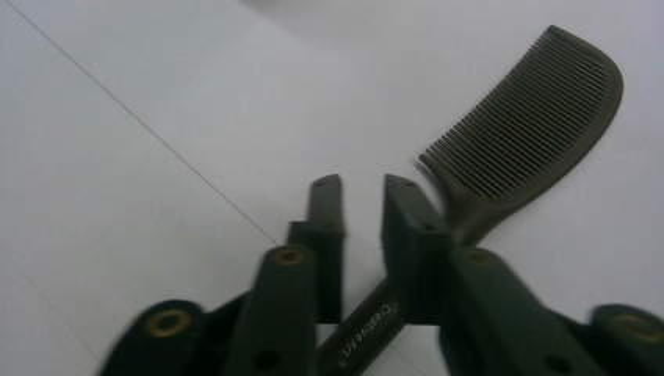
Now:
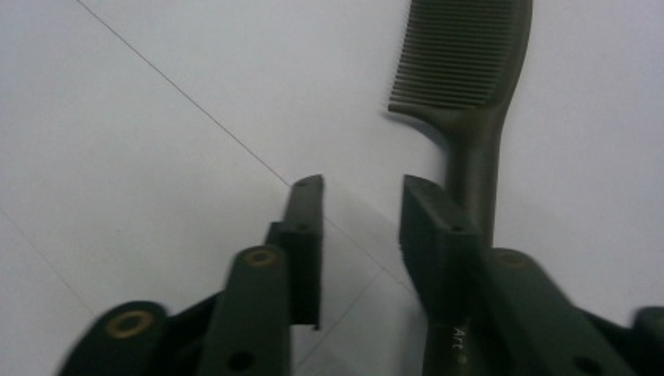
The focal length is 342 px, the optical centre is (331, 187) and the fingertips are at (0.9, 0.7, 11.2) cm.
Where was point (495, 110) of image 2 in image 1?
[500, 208]
